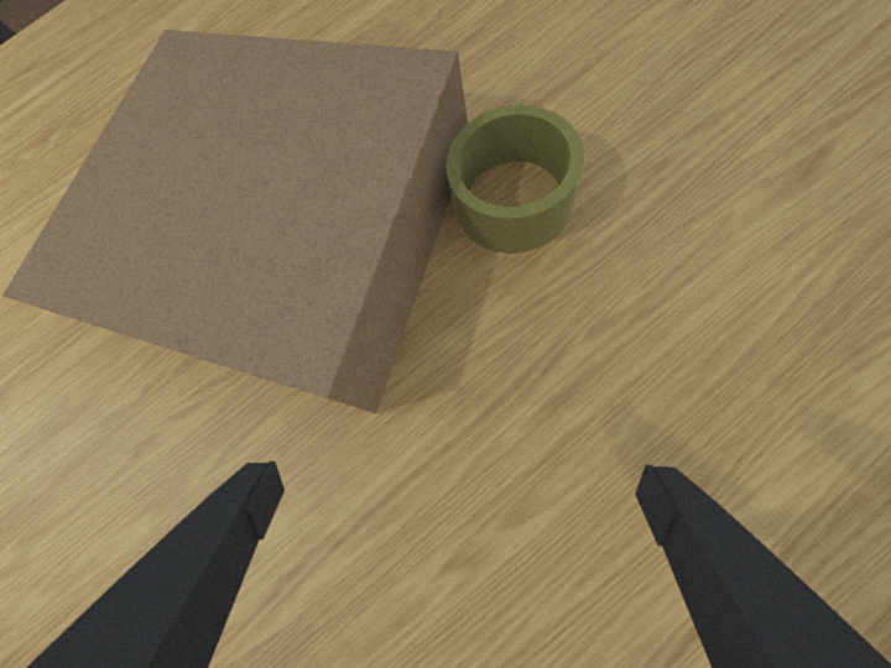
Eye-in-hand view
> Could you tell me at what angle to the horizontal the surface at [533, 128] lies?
90 degrees
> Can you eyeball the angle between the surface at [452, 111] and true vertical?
0 degrees
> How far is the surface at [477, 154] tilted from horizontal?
90 degrees
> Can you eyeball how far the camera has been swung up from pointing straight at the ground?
19 degrees
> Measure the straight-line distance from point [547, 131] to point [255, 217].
20.9 centimeters
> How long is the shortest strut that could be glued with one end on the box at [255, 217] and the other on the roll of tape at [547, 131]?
0.4 centimeters
